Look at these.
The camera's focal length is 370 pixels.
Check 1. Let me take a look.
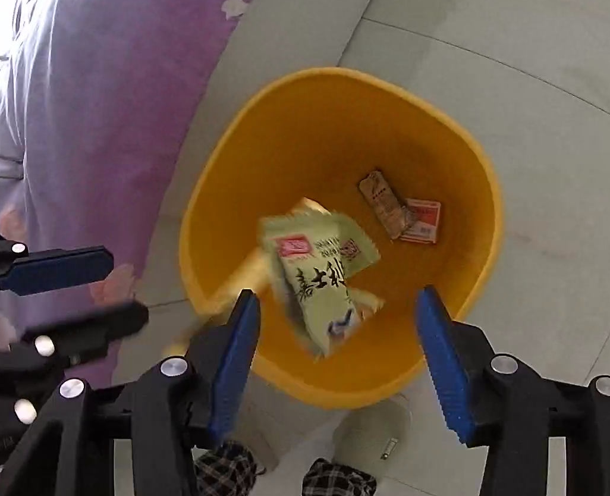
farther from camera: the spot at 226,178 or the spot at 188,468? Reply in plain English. Between the spot at 226,178 and the spot at 188,468, the object deeper in the scene is the spot at 226,178.
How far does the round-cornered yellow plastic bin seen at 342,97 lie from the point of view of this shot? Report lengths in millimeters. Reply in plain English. Measured from the camera, the round-cornered yellow plastic bin seen at 342,97 is 262 mm away.
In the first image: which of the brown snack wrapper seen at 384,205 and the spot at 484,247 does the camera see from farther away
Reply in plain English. Of the brown snack wrapper seen at 384,205 and the spot at 484,247, the one farther from the camera is the brown snack wrapper seen at 384,205.
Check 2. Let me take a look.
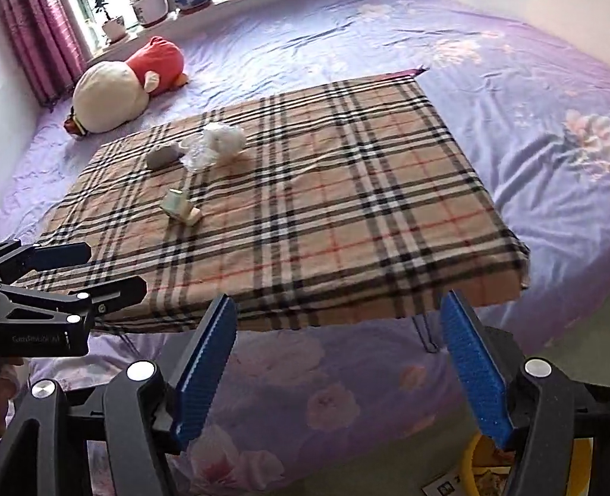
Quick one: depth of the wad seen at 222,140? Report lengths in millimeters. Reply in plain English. The z-distance from the camera to the wad seen at 222,140 is 410 mm.
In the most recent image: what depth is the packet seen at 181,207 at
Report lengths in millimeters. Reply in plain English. The distance between the lens and the packet seen at 181,207 is 355 mm.
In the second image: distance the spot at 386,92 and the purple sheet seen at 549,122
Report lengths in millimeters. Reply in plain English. Between the spot at 386,92 and the purple sheet seen at 549,122, the distance is 542 mm.
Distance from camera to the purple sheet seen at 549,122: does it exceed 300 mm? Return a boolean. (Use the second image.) true
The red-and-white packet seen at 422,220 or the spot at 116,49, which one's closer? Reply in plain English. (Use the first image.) Of the red-and-white packet seen at 422,220 and the spot at 116,49, the one nearer the lens is the spot at 116,49.
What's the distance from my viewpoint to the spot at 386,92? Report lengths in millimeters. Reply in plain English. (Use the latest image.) Judging by eye, the spot at 386,92 is 468 mm from the camera.
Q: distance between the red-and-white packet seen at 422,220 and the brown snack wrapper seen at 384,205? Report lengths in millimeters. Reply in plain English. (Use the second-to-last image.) The Euclidean distance from the red-and-white packet seen at 422,220 to the brown snack wrapper seen at 384,205 measures 50 mm.
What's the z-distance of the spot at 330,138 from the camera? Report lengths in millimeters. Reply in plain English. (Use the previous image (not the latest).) The spot at 330,138 sits 355 mm from the camera.
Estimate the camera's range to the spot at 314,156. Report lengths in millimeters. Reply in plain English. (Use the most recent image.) From the lens, the spot at 314,156 is about 397 mm away.
